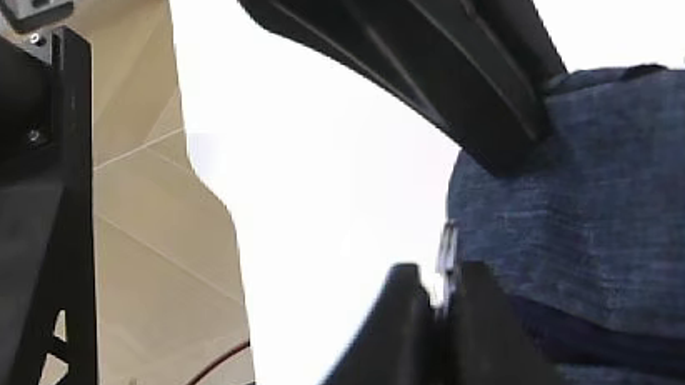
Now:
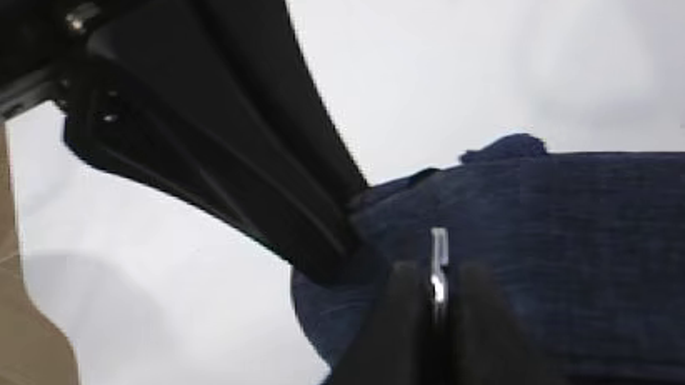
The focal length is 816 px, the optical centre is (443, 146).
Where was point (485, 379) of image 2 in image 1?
on the gripper
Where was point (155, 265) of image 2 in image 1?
[314, 148]
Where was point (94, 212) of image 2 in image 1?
[257, 93]
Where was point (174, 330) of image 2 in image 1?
[330, 212]
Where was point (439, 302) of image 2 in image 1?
on the gripper
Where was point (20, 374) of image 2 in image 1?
[169, 247]
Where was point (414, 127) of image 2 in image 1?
[581, 26]
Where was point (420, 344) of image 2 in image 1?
on the gripper
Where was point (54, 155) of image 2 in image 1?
[220, 36]
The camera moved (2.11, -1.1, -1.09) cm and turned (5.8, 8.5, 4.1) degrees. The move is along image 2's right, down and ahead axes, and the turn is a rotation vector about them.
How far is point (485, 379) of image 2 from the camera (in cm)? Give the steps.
Same point in image 1: it moves with the camera, so can't triangulate
Depth by eye ≈ 8.6 cm
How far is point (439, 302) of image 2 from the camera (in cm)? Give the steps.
Same point in image 1: it moves with the camera, so can't triangulate
Depth by eye ≈ 10.5 cm
